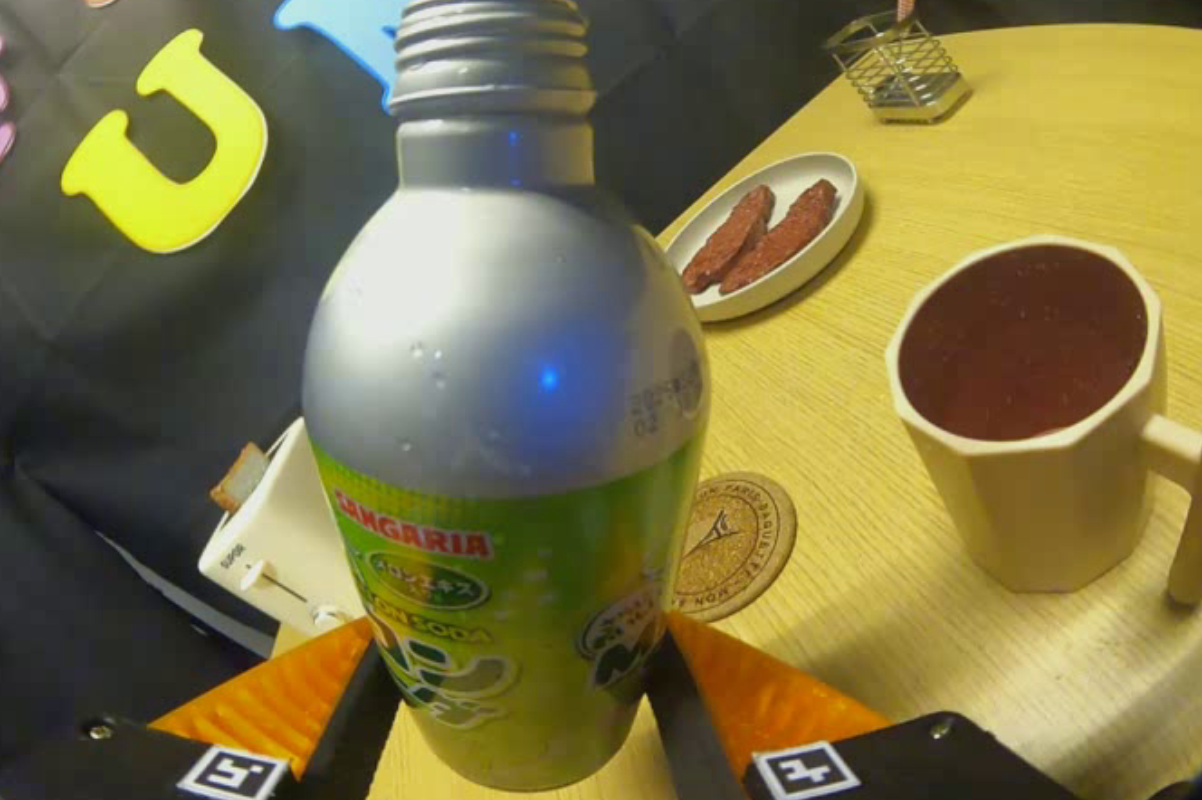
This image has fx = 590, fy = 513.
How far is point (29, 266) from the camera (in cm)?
60.5
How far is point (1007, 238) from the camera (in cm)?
24.0
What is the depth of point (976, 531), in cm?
12.2
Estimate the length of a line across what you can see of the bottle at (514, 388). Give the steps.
Actual span ≈ 6.0 cm
Opposite edges: (306, 345), (705, 428)
Span in pixels = sqrt((705 - 306)^2 + (428 - 345)^2) = 408 px
